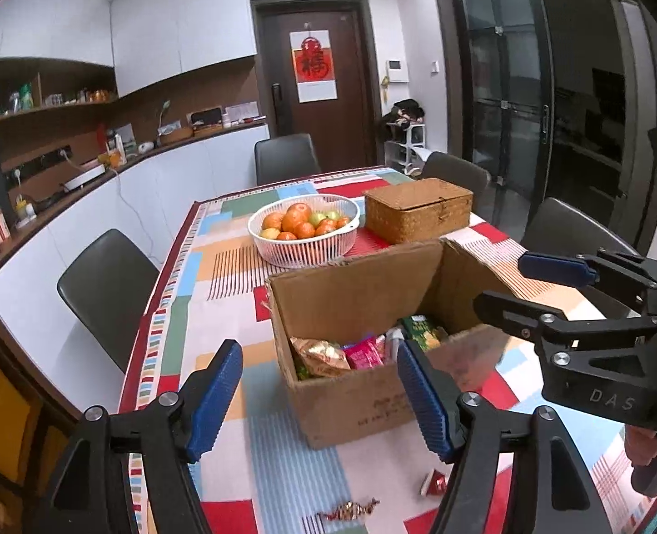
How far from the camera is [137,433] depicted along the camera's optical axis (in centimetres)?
5.6

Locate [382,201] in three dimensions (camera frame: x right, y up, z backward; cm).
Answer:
(11.9, 14.4, -59.8)

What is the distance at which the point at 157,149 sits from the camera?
1572 mm

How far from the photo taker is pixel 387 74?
1928 millimetres

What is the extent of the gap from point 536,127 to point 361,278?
1541 mm

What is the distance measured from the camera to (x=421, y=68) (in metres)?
1.725

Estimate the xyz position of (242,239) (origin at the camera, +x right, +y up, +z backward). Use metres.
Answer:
(-0.232, 0.076, -0.732)

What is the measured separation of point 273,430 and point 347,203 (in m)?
0.535

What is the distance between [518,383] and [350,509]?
27.2 cm

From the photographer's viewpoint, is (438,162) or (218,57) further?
(218,57)

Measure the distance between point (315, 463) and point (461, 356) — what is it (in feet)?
0.644

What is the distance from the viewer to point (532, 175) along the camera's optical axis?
124.5cm

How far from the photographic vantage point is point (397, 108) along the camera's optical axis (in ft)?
6.610

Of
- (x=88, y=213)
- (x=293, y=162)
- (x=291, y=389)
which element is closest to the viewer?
(x=291, y=389)

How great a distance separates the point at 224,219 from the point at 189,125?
1.433 meters

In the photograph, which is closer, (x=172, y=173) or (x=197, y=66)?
(x=197, y=66)

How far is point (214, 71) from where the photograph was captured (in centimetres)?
159.8

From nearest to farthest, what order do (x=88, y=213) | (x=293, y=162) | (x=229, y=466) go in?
(x=229, y=466) < (x=88, y=213) < (x=293, y=162)

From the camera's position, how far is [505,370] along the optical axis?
320 mm

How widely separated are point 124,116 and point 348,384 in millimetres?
2470

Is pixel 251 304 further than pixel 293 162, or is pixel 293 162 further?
pixel 293 162

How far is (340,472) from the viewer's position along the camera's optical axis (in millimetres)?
245

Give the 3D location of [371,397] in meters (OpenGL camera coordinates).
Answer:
(0.037, -0.110, -0.216)
